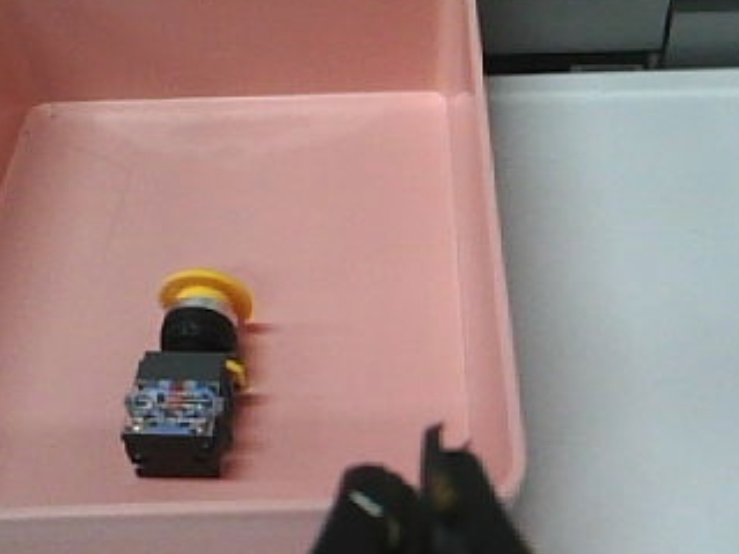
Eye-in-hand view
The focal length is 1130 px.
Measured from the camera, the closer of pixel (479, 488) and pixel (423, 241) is pixel (479, 488).
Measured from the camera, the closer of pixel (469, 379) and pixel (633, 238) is pixel (469, 379).
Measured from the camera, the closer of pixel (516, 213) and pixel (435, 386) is pixel (435, 386).
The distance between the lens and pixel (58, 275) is 51 centimetres.
